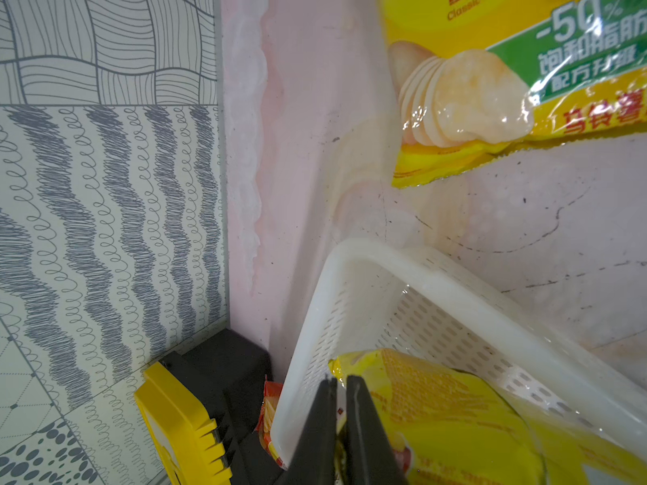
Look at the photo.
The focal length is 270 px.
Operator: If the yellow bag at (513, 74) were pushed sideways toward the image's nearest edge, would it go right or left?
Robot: right
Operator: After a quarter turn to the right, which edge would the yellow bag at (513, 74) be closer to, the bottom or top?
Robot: bottom
